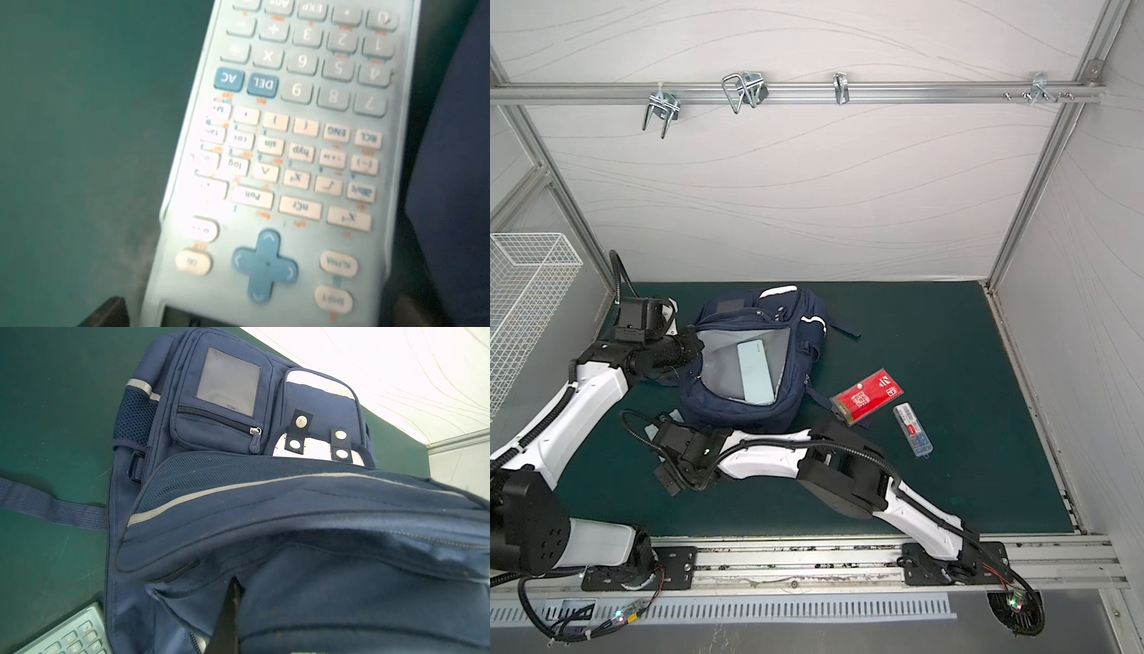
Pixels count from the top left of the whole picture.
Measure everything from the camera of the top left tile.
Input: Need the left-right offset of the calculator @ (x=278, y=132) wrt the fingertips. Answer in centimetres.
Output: Right 1.1 centimeters.
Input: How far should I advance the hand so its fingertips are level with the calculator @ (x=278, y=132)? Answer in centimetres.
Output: 3.3 centimeters.
